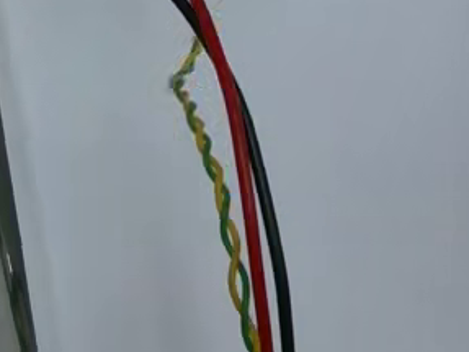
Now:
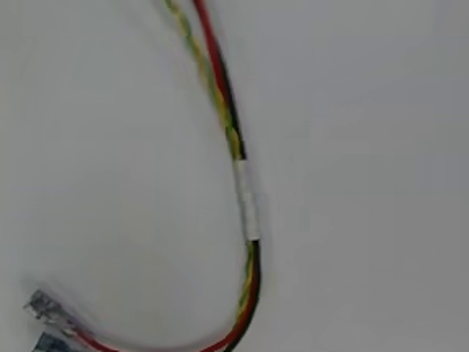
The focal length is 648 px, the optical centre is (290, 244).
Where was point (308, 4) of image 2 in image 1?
[349, 127]
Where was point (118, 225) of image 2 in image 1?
[183, 296]
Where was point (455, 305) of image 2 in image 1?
out of view
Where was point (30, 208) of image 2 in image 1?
[112, 279]
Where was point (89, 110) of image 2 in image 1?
[168, 202]
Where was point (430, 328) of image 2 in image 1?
out of view
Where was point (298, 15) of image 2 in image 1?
[340, 135]
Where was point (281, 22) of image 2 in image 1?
[327, 140]
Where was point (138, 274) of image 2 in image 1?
[196, 337]
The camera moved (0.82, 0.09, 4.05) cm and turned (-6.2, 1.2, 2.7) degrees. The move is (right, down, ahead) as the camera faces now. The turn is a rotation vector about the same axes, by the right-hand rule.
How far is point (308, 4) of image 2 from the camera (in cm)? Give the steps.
Match in image 1: (349, 127)
Lens distortion: small
Without the rotation = (349, 127) rotated by (6.2, -1.2, -2.7) degrees = (329, 51)
Parallax in y = 51 − 4 = 47 px
Pixels from centre = 51 − 244 = -193 px
Depth = (focal length × move down − pixels from centre × move ahead) / parallax = (648 × 0.09 − (-193) × 4.05) / 47 = (58.32 − (-781.65)) / 47 = 839.97 / 47 = 17.9 cm
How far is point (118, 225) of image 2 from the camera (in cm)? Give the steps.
Match in image 1: (183, 296)
Lens distortion: small
Without the rotation = (183, 296) rotated by (6.2, -1.2, -2.7) degrees = (170, 231)
Parallax in x = 170 − 118 = 52 px
Pixels from centre = 170 − 290 = -120 px
Depth = (focal length × move right − pixels from centre × move ahead) / parallax = (648 × 0.82 − (-120) × 4.05) / 52 = (531.36 − (-486)) / 52 = 1017.36 / 52 = 19.6 cm
